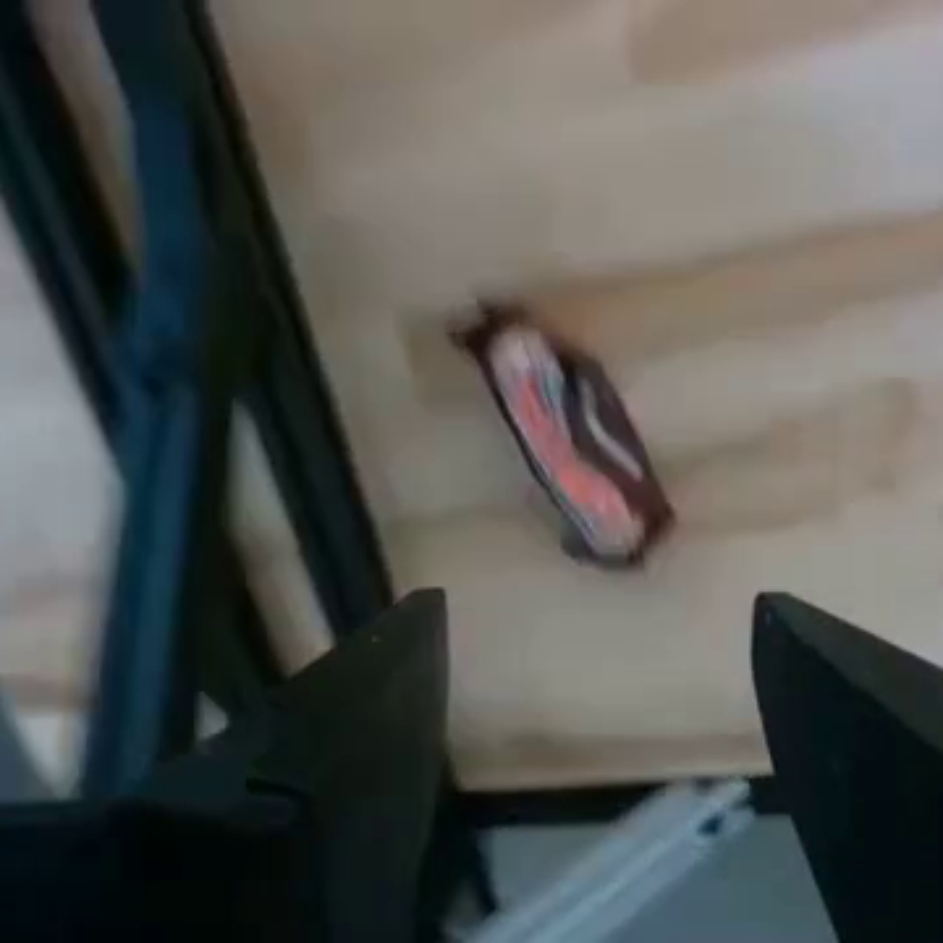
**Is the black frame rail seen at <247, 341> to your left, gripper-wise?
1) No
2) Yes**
2

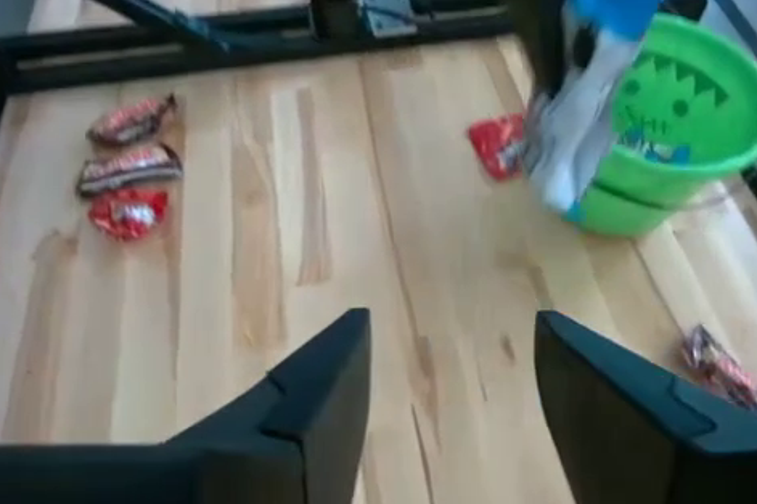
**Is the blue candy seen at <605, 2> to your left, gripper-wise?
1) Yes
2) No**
2

